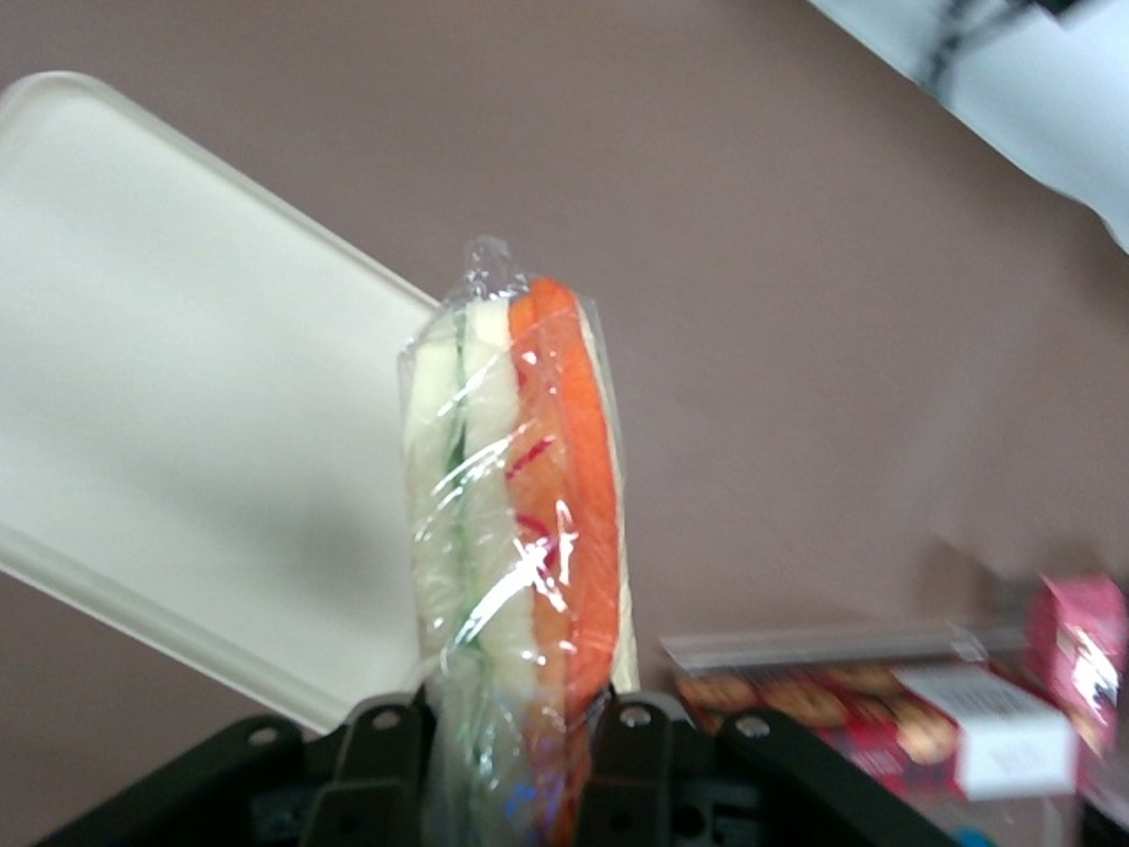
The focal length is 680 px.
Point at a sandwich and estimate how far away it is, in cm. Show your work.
Position in the image: (514, 530)
Edge pixels: (412, 549), (623, 538)
Apparent size = √((623 - 412)² + (549 - 538)²) = 211 px
True size ≈ 4.6 cm
Distance from the camera = focal length × true size / apparent size = 680 × 4.6 / 211 = 14.8 cm
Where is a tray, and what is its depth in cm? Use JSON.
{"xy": [157, 371], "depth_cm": 41.1}
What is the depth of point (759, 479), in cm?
48.4
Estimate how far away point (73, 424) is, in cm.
40.3
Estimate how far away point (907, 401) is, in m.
0.505
